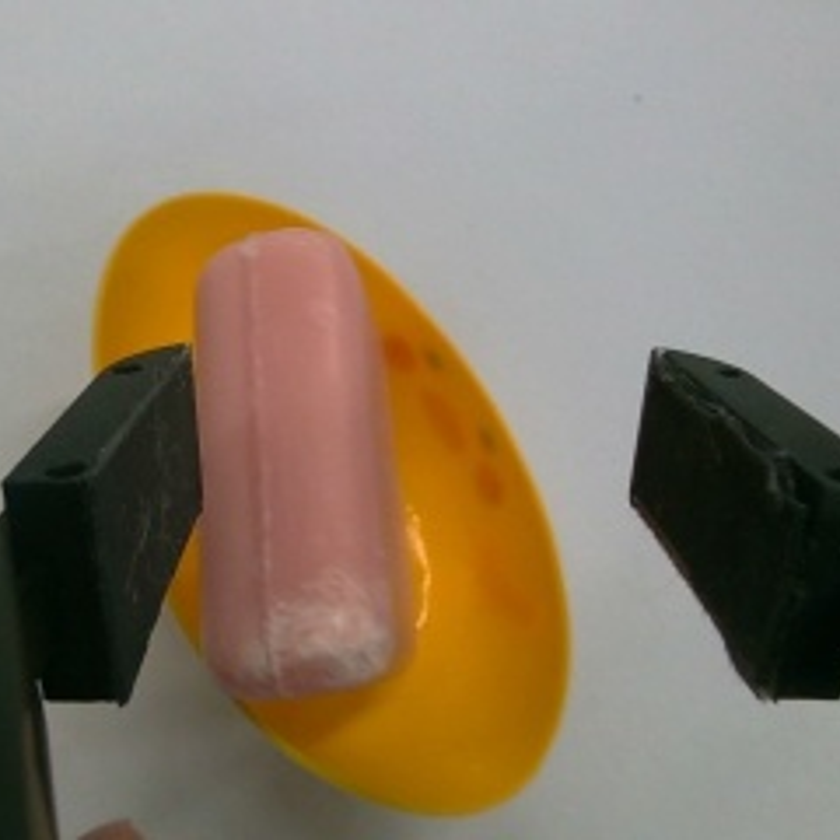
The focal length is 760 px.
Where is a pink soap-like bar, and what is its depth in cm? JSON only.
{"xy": [306, 474], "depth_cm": 11.6}
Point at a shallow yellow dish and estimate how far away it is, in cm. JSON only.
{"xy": [484, 593], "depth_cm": 15.9}
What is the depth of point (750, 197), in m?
0.281
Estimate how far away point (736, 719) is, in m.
0.200
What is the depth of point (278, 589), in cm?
11.0
